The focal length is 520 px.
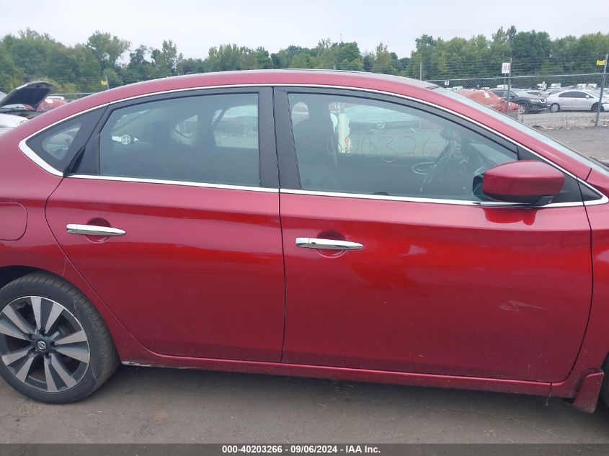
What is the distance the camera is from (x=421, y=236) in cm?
222

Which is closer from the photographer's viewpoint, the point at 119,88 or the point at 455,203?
the point at 455,203

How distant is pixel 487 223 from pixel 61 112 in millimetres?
2187

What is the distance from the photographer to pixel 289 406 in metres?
2.71

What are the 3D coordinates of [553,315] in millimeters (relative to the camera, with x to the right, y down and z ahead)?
(1045, 368, 2174)

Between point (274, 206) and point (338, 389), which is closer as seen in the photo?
point (274, 206)

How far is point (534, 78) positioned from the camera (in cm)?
1677

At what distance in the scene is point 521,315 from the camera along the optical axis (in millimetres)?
2197

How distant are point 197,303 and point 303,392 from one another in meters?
0.83

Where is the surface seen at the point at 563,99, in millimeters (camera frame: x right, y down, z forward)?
(13152, -6521, 26375)

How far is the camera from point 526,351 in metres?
2.25

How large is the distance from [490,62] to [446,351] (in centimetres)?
2859

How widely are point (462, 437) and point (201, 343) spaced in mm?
1323

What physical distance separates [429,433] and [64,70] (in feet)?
141

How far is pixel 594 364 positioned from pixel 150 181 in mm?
2165

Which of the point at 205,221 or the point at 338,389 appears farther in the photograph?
the point at 338,389

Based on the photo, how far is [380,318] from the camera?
230 cm

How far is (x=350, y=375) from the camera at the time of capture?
8.07 ft

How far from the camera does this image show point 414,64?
22.5 m

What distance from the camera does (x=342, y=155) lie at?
2.45m

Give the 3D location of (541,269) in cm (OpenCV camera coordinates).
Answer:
(98, 17, 215)
